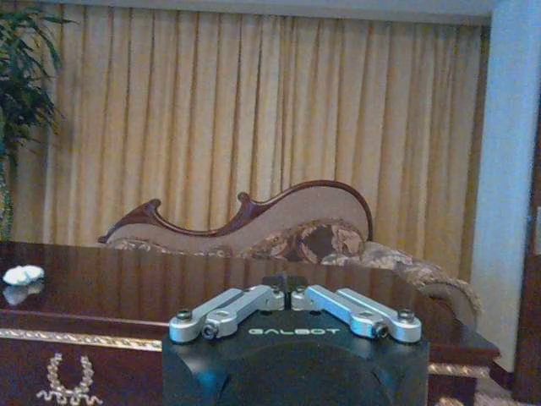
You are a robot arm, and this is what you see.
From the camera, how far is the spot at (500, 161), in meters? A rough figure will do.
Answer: 1.95 meters from the camera.
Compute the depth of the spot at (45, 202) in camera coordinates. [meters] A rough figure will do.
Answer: It's 2.62 meters away.
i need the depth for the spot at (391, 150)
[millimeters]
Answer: I'd estimate 2562 millimeters.
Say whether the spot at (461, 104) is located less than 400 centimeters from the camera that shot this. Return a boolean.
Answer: True
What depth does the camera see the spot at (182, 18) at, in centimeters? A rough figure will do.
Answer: It's about 256 centimeters away.
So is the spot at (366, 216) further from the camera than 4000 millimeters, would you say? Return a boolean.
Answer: False
